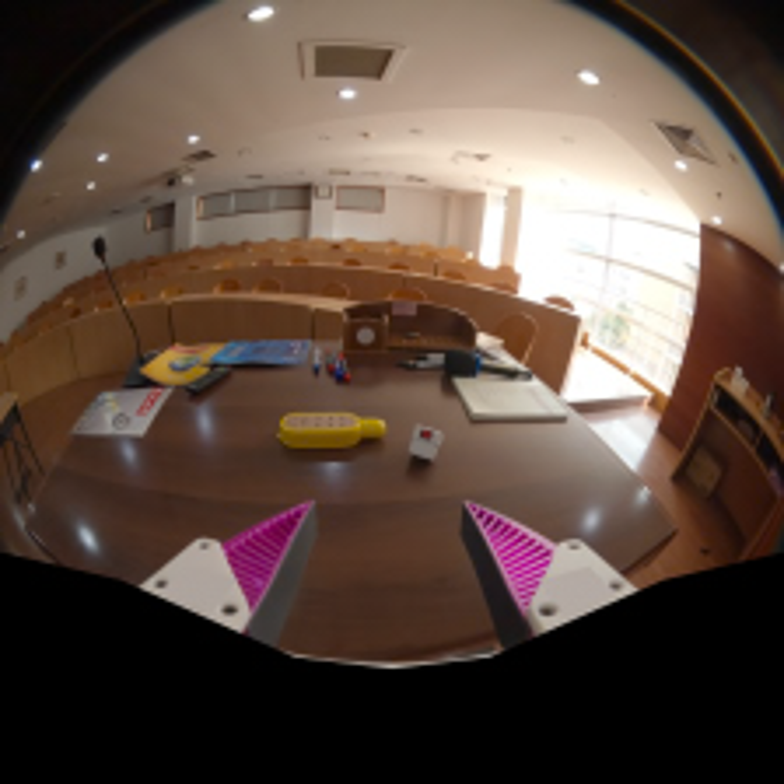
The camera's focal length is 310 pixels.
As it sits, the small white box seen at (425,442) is 5 cm tall.
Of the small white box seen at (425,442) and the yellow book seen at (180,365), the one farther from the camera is the yellow book.
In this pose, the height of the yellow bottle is 3 cm.
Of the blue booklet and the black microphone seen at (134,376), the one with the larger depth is the blue booklet.
